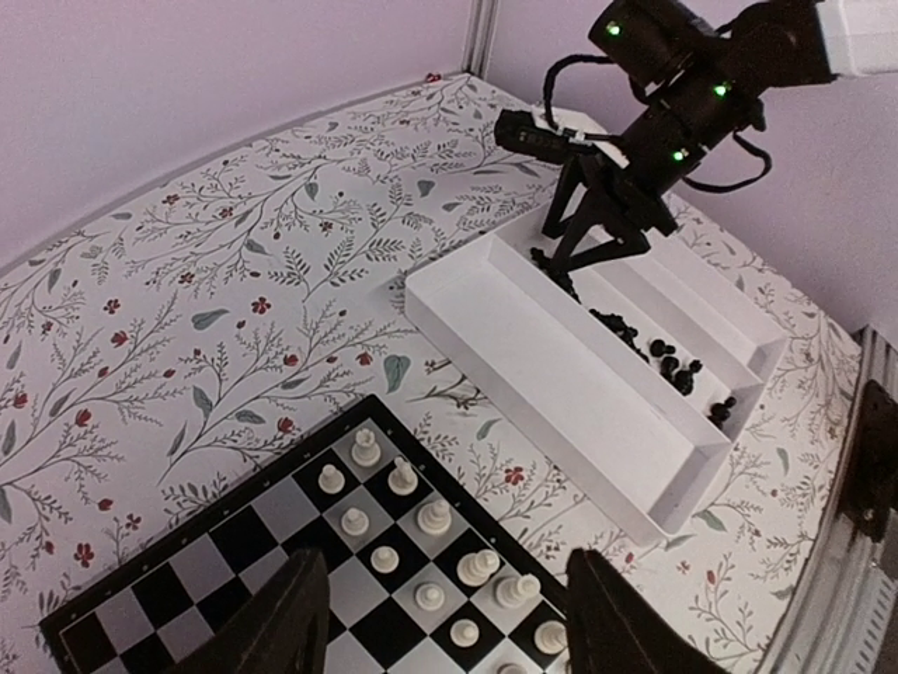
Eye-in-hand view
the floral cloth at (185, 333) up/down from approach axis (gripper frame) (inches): down 2.5
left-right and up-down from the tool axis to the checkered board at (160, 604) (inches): left 6.5; down 5.8
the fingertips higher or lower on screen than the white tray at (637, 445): lower
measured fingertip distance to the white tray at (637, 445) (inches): 11.1
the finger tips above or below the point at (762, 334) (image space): below
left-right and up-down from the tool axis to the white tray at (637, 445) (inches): right 5.7; down 5.3
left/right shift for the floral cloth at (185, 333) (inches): left 8.2
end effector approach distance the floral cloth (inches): 9.7
